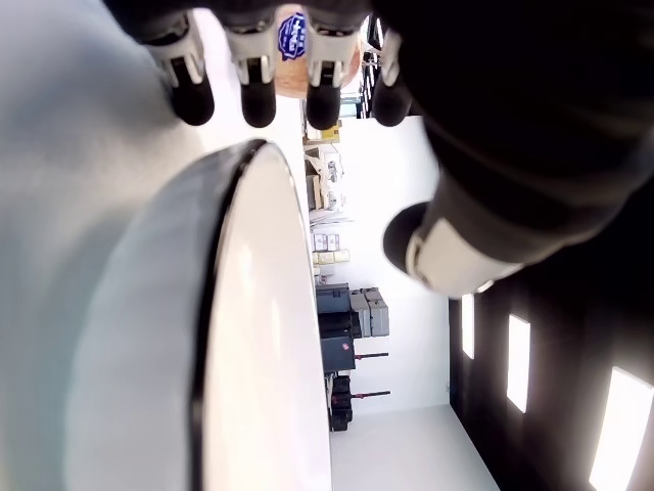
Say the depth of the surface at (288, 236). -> around 15.9 cm
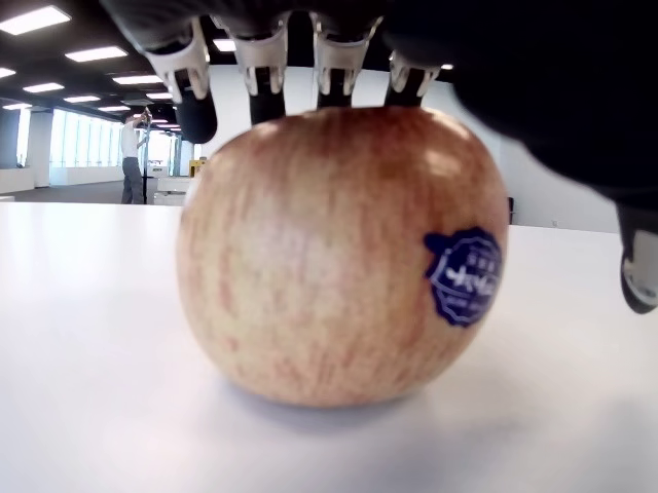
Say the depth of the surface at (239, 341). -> around 9.1 cm
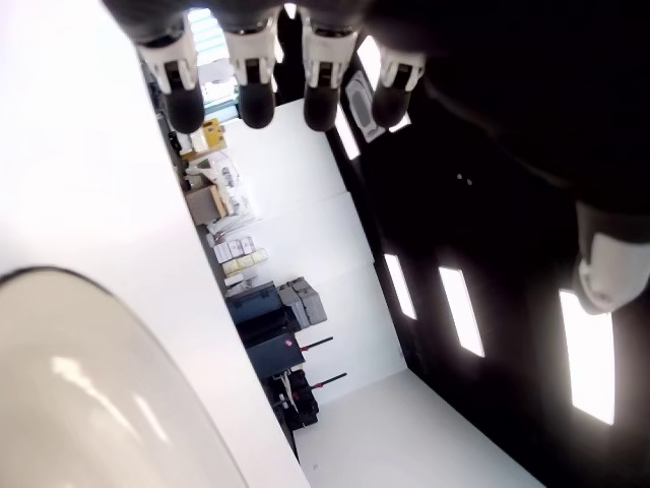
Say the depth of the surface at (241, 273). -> around 411.3 cm
